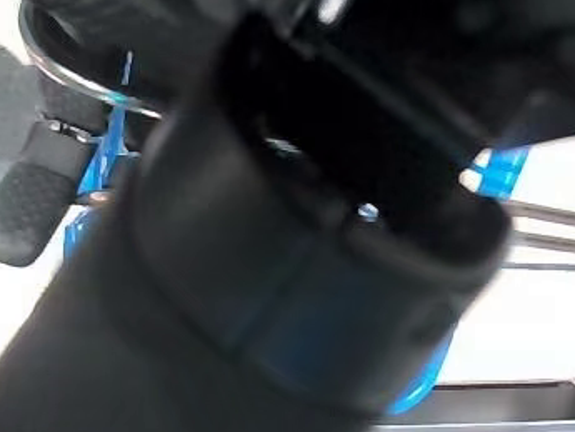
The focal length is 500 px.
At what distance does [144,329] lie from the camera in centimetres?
5.2

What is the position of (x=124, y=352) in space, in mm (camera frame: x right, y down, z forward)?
(-17, 14, 52)

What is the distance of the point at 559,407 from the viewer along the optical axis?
2.154 feet

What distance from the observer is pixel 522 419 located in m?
0.633

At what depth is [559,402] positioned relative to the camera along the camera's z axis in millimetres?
668

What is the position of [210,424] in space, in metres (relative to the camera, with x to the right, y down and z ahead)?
(-0.008, 0.022, 0.051)

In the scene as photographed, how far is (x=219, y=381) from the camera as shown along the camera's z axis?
0.168 feet

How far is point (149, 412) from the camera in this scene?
5.1 centimetres

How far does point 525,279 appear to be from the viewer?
2.090ft

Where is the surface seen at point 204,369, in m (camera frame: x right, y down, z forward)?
(-0.009, 0.016, 0.051)

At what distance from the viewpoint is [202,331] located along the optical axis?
2.03 inches

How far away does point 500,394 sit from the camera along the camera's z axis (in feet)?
2.218
